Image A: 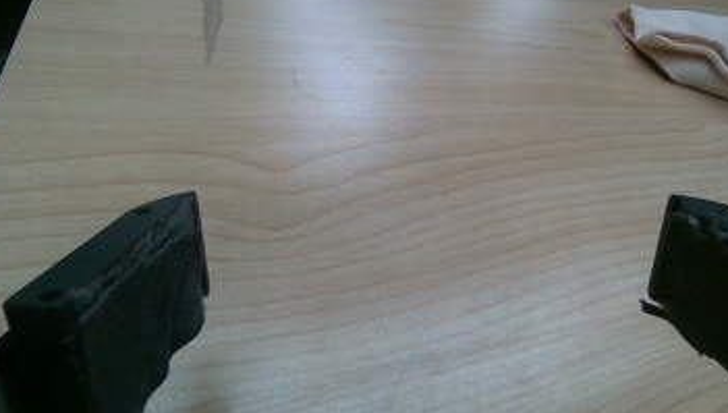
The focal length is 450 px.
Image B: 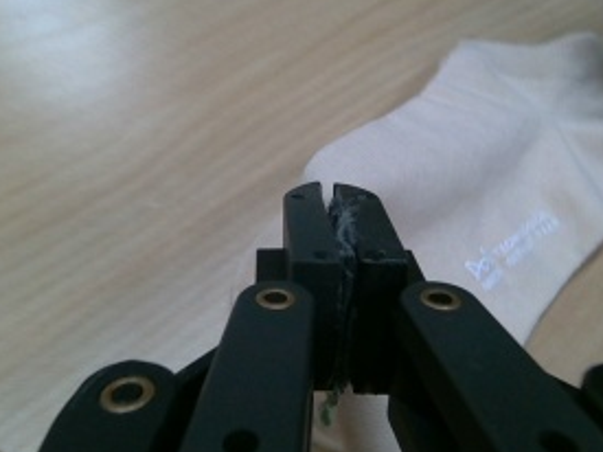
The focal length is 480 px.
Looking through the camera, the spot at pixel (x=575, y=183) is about 17.6 centimetres away.
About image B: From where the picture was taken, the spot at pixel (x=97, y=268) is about 14.5 centimetres away.
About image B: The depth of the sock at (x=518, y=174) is 17.7 centimetres.
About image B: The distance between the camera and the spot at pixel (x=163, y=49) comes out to 19.9 centimetres.
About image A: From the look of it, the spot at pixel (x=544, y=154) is 18.8 centimetres from the camera.
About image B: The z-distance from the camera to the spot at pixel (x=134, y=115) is 17.8 centimetres.
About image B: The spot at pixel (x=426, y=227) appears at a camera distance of 16.2 centimetres.
